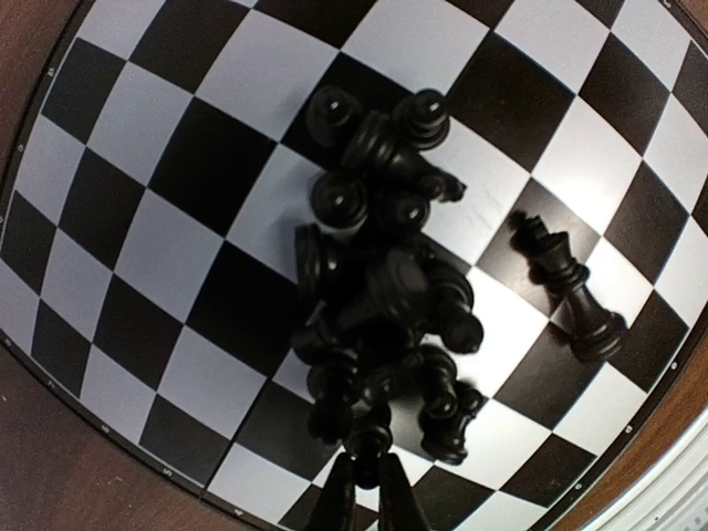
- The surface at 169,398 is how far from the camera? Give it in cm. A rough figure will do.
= 11
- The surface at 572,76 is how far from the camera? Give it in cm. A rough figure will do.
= 9
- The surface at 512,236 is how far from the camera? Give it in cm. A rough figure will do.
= 10
